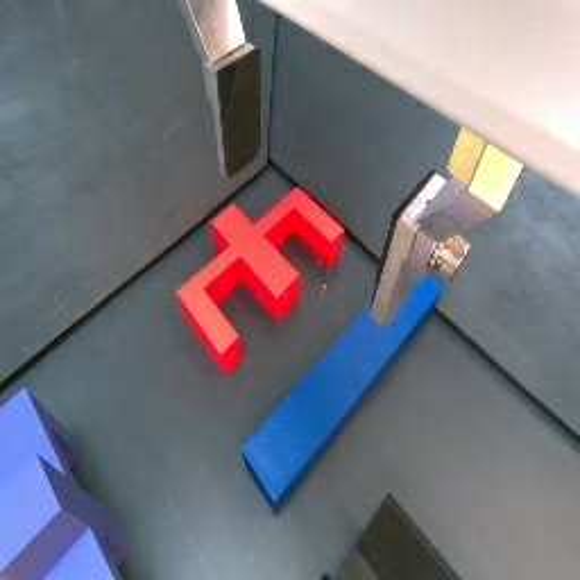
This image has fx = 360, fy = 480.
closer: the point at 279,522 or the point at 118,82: point at 279,522
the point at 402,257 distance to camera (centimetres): 12
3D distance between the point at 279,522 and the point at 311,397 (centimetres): 7
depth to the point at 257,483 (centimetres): 26
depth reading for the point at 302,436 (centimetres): 26
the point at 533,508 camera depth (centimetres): 27
